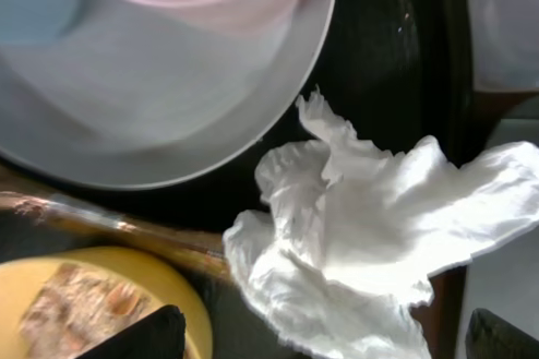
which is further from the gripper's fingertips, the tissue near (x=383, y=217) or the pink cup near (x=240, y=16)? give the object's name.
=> the pink cup
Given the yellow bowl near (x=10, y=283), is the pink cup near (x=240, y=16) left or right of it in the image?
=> right
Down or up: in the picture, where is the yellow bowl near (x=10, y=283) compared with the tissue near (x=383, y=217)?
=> down
